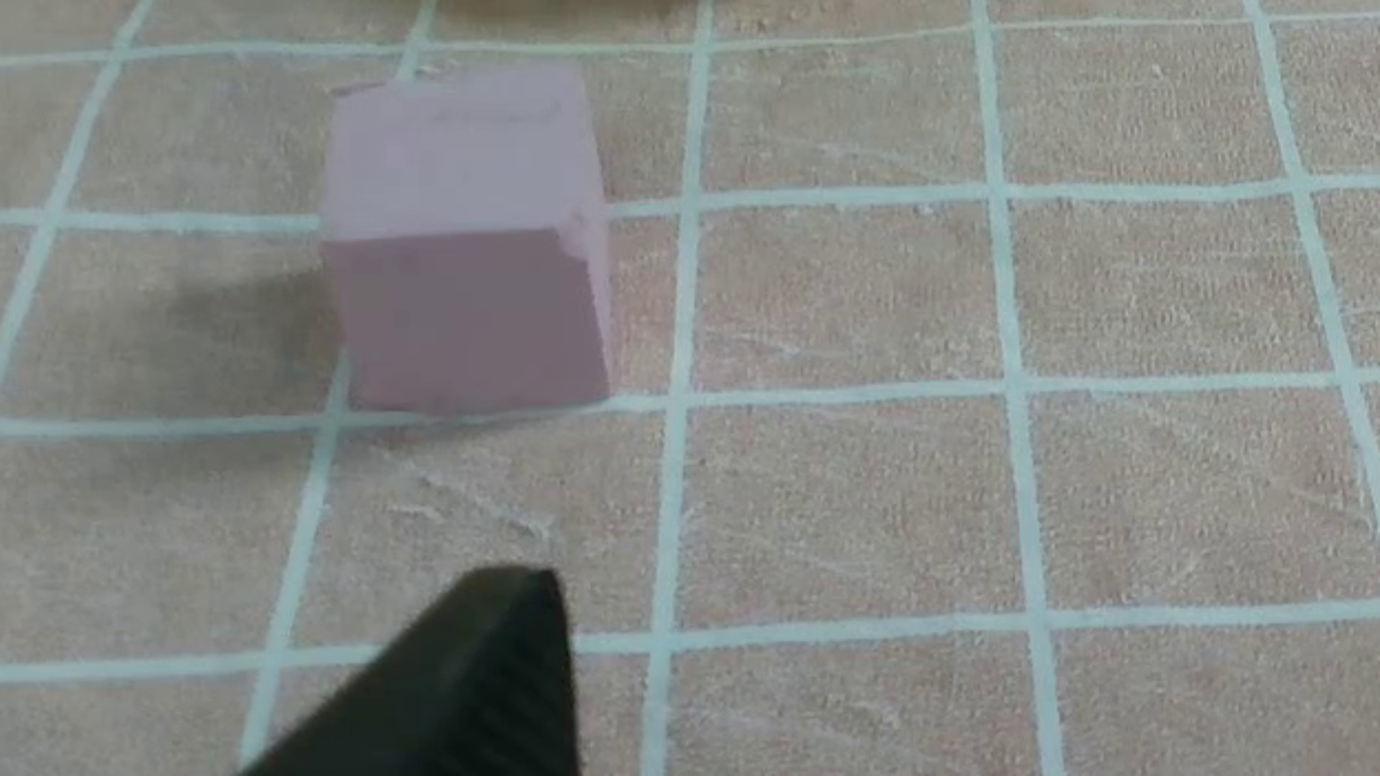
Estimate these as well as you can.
Measured across, the pink cube comes to 0.035m.
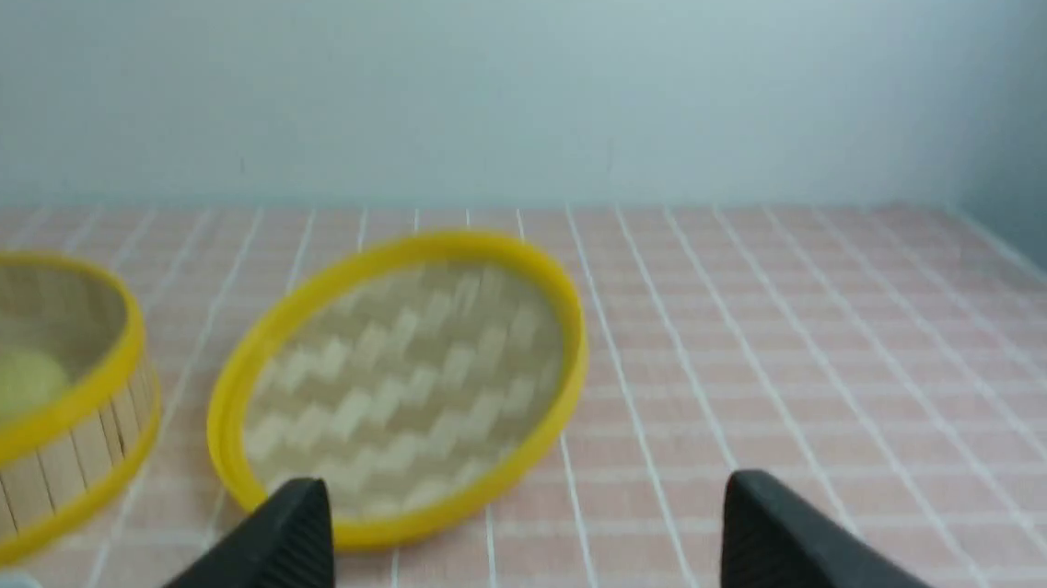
Measured across, the basket at (x=398, y=390) comes to 0.215m.
